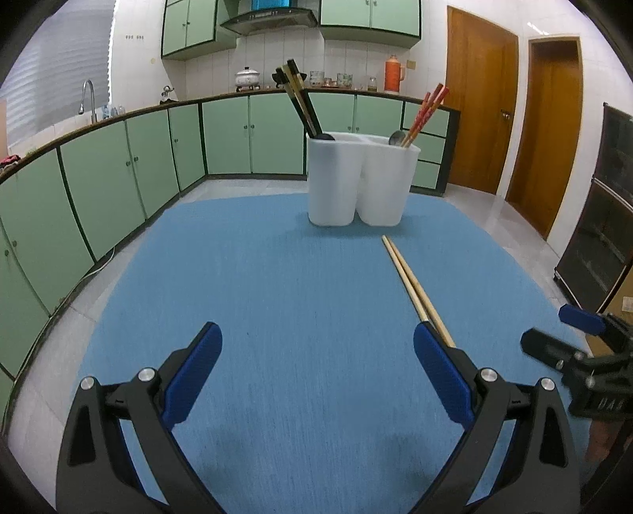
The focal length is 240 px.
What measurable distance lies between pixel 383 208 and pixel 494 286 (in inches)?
7.23

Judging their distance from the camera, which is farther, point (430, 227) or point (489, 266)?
point (430, 227)

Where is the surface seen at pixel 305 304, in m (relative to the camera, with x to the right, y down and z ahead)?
(-0.012, 0.041, 0.222)

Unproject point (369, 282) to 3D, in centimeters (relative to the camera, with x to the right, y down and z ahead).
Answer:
(5.2, 2.4, 24.7)

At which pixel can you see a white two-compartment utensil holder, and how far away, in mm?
[362,180], 305 mm

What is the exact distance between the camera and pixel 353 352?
18.2 cm

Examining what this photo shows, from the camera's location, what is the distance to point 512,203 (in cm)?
202.3

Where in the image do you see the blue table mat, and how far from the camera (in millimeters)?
(277,297), 228 millimeters

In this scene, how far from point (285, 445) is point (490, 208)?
2.408 meters

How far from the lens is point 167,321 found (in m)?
0.194

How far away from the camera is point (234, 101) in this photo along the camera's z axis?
156.4 centimetres

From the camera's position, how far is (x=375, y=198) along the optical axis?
0.317 metres

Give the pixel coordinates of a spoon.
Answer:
[396,138]

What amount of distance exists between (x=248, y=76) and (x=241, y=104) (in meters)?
0.335

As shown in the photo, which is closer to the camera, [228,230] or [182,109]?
[228,230]

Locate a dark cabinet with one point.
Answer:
(601, 222)

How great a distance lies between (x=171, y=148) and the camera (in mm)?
1401

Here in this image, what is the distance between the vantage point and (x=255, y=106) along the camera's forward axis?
158.8 cm

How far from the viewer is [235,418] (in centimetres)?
13.3

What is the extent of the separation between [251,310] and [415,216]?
0.301 metres

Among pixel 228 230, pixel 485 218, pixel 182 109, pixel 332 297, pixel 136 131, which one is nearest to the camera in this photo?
pixel 332 297
